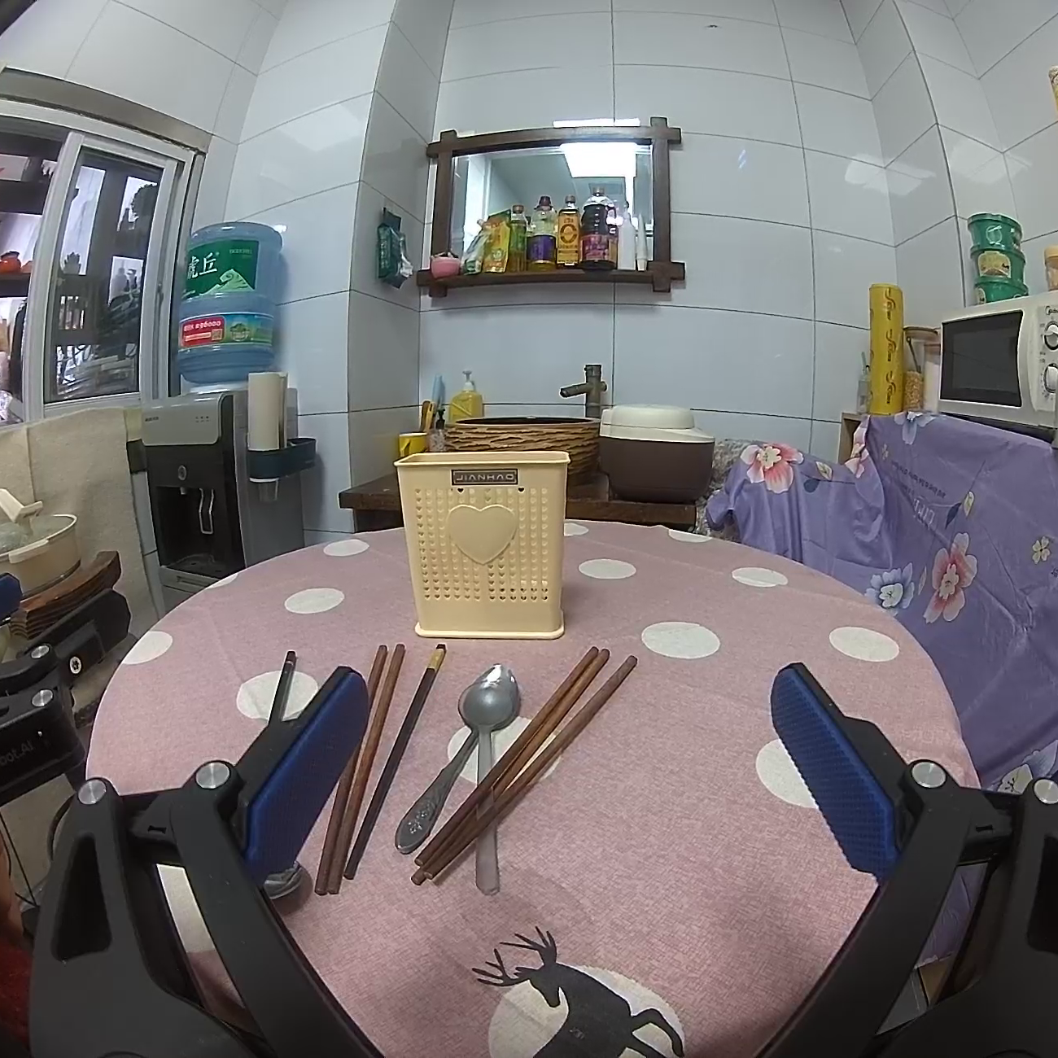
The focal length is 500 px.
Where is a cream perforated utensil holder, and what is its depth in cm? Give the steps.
Position in the image: (492, 544)
Endpoints: (408, 545), (562, 545)
Size in pixels = 562 - 408 = 154 px
Physical size ~ 13.0 cm
Depth = focal length * physical size / size in pixels = 500 * 13.0 / 154 = 42.2 cm
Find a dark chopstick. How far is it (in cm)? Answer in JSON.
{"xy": [396, 757], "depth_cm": 26.7}
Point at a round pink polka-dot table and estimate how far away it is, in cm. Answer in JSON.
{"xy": [692, 855], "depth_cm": 19.9}
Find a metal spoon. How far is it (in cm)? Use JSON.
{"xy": [488, 701], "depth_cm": 30.9}
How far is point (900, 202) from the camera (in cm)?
102.9
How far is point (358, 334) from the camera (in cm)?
109.5
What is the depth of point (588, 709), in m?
0.319
